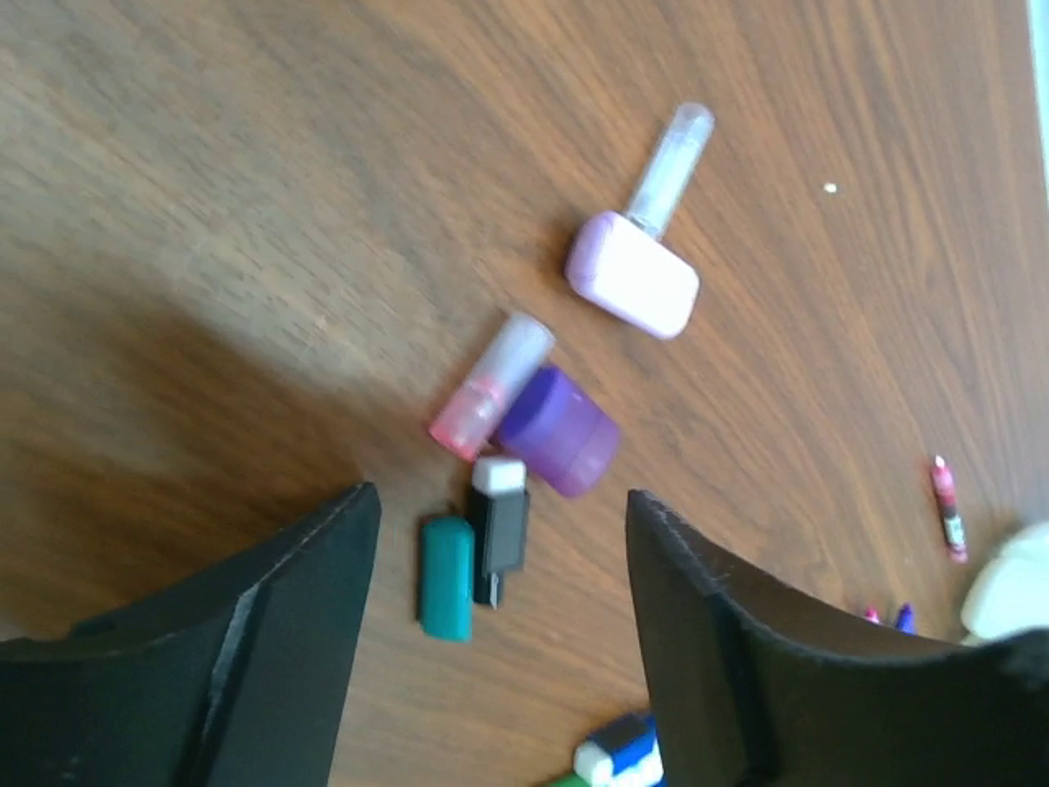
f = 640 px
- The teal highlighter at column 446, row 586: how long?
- 1.3 inches.
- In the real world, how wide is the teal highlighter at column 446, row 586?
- 0.5 inches.
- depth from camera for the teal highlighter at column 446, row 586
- 6.4 inches.
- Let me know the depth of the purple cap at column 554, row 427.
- 6.6 inches.
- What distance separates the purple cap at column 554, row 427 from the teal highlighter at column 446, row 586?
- 1.9 inches.
